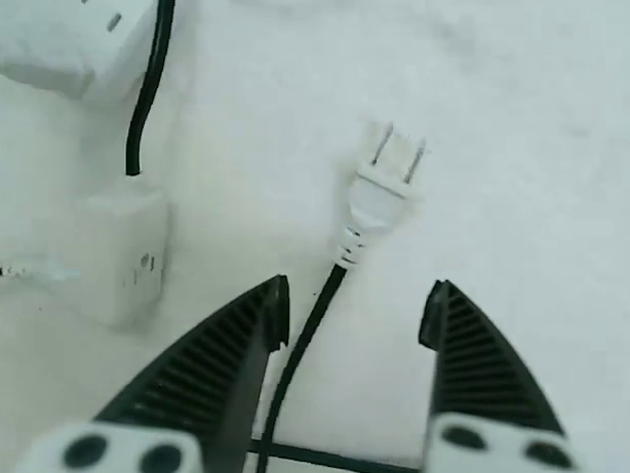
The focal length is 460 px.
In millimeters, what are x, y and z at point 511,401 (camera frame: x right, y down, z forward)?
(36, 31, 86)

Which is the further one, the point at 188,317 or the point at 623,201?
the point at 188,317

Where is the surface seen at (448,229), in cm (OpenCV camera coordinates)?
(4.9, -0.3, 16.9)

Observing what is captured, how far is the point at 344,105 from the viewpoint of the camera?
0.165 meters

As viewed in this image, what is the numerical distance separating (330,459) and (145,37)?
0.602 ft

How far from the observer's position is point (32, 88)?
0.605ft

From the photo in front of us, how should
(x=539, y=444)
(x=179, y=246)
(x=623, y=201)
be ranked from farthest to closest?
(x=179, y=246)
(x=623, y=201)
(x=539, y=444)

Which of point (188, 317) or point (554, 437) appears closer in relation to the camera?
point (554, 437)

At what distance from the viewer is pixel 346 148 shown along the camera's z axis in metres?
0.168

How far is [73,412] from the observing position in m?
0.218

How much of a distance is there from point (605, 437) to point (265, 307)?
5.98 inches

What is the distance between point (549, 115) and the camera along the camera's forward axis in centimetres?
15.5

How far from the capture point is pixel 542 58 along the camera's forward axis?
0.151 metres

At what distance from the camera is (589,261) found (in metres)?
0.163

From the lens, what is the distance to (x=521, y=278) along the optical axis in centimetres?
16.8

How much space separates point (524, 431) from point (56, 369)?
207 millimetres

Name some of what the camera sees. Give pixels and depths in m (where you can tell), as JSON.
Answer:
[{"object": "limp cord", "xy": [309, 333]}, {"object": "table", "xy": [557, 113], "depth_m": 0.154}, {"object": "loose plug", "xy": [386, 180], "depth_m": 0.168}, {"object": "socket", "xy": [124, 254]}, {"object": "white desk", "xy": [515, 113], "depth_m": 0.156}]
